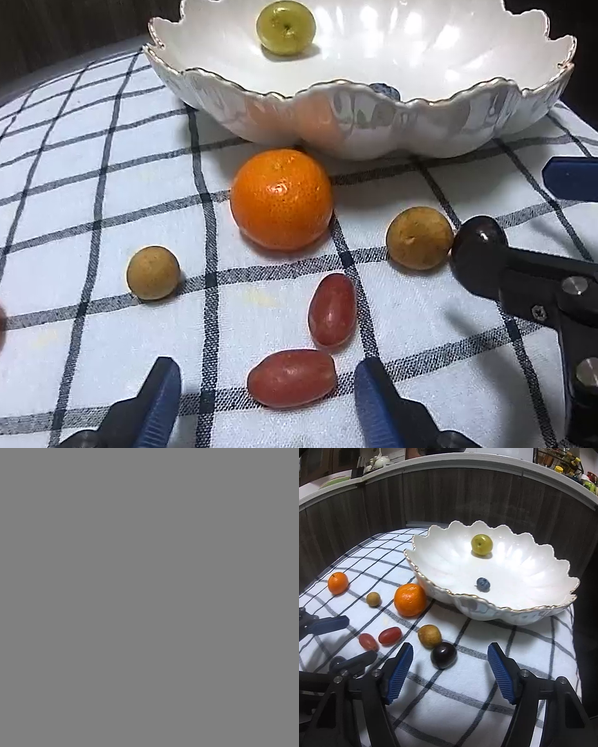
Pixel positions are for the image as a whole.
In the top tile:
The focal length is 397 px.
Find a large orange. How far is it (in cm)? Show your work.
Pixel: (281, 200)
Endpoints: (275, 148), (287, 253)
Apparent size = sqrt((287 - 275)^2 + (253 - 148)^2) = 106 px
Real size: about 4.5 cm
Distance = focal length * real size / apparent size = 397 * 4.5 / 106 = 16.9 cm
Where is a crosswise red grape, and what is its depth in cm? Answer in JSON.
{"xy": [292, 380], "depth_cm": 12.3}
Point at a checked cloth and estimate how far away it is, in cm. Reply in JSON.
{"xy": [79, 188], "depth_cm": 22.4}
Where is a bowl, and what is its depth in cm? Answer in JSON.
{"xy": [207, 73], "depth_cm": 15.0}
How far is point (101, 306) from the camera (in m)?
0.166
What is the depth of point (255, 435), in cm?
12.4
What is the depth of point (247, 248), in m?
0.178
